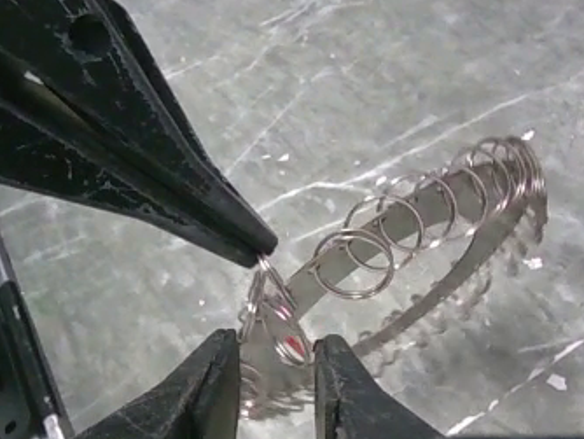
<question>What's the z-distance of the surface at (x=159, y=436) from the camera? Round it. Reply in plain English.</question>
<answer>The surface at (x=159, y=436) sits 8 cm from the camera.</answer>
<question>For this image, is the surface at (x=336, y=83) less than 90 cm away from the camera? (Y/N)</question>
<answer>Y</answer>
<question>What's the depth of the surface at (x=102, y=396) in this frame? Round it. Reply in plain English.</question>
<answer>The estimated depth of the surface at (x=102, y=396) from the camera is 43 cm.</answer>
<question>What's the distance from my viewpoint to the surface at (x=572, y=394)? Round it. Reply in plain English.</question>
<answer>The distance between the lens and the surface at (x=572, y=394) is 31 cm.</answer>
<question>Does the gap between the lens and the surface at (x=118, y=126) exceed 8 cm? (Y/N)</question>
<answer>Y</answer>
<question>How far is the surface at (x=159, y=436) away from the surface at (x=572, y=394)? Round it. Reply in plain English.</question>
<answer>The distance from the surface at (x=159, y=436) to the surface at (x=572, y=394) is 28 cm.</answer>
